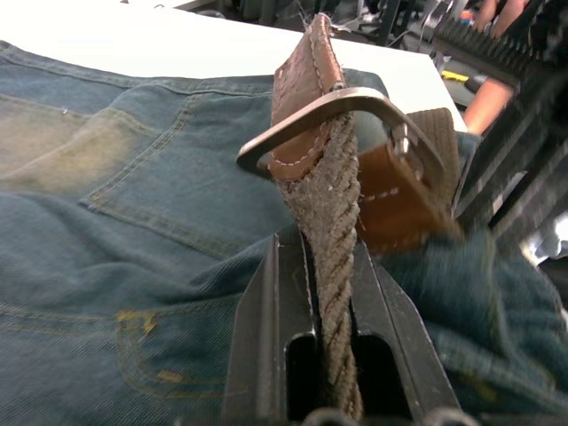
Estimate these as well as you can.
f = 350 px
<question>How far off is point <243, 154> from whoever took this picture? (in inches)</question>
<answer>approximately 3.6 in</answer>
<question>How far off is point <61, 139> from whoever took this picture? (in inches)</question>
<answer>approximately 9.9 in</answer>
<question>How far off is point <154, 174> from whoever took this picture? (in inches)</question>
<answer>approximately 9.7 in</answer>
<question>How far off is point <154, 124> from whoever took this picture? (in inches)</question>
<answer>approximately 11.3 in</answer>
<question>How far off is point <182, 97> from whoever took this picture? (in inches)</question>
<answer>approximately 12.7 in</answer>
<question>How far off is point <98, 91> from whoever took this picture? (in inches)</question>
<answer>approximately 12.2 in</answer>
